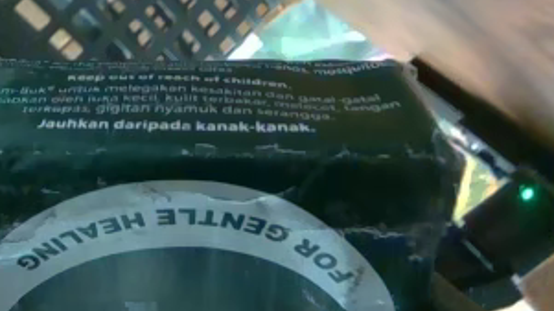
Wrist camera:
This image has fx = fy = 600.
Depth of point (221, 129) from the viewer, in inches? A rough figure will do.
3 in

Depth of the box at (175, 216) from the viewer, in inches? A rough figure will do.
3 in

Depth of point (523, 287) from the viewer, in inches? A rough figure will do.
21 in

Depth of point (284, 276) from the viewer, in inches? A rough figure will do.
3 in

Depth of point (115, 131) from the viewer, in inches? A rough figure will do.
3 in

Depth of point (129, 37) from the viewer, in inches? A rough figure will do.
18 in

